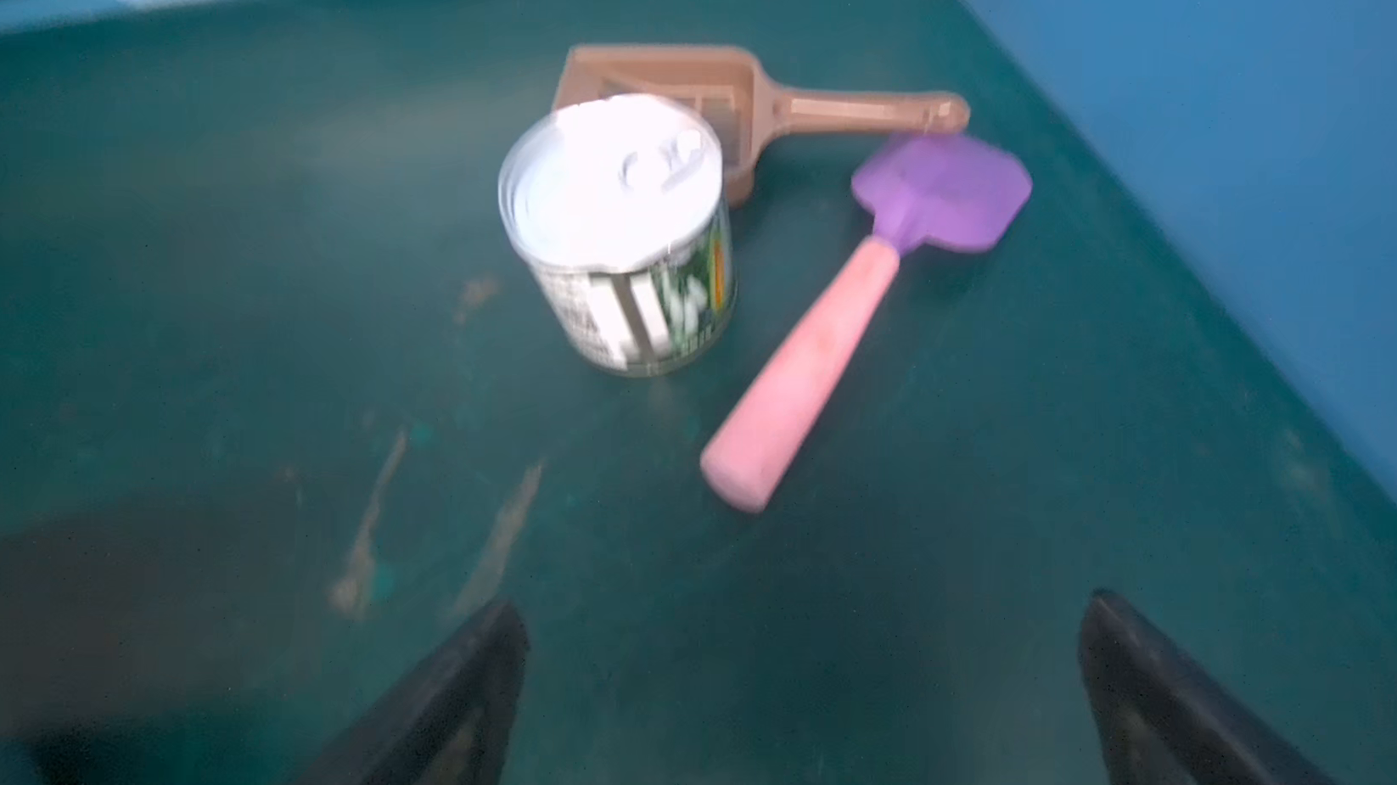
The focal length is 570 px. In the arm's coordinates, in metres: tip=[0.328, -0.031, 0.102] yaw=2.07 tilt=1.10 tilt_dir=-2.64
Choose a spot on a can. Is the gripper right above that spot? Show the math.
Can: at (610, 176)
Where the gripper would land: (782, 697)
Offset right in the image ≈ -0.063 m
Offset up in the image ≈ 0.141 m
Image right, in the arm's axes = (cos(yaw), sin(yaw)) = (cos(2.07), sin(2.07)) = (-0.479, 0.878)
Image up, in the arm's axes = (-sin(yaw), cos(yaw)) = (-0.878, -0.479)
Move = offset right · image right + offset up · image up = -0.063 · (-0.479, 0.878) + 0.141 · (-0.878, -0.479) = (-0.094, -0.123) m
New position = tip + move = (0.328, -0.031) + (-0.094, -0.123) = (0.234, -0.154) m
Length of the move = √((-0.094)² + (-0.123)²) = 0.155 m
Lined up (within 0.02 m)? 0.155 ≥ 0.02, so no
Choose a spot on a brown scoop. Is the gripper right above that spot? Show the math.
Brown scoop: at (718, 81)
Where the gripper would land: (782, 697)
Offset right in the image ≈ -0.037 m
Offset up in the image ≈ 0.256 m
Image right, in the arm's axes = (cos(yaw), sin(yaw)) = (cos(2.07), sin(2.07)) = (-0.479, 0.878)
Image up, in the arm's axes = (-sin(yaw), cos(yaw)) = (-0.878, -0.479)
Move = offset right · image right + offset up · image up = -0.037 · (-0.479, 0.878) + 0.256 · (-0.878, -0.479) = (-0.207, -0.155) m
New position = tip + move = (0.328, -0.031) + (-0.207, -0.155) = (0.121, -0.186) m
Length of the move = √((-0.207)² + (-0.155)²) = 0.259 m
Lined up (within 0.02 m)? 0.259 ≥ 0.02, so no
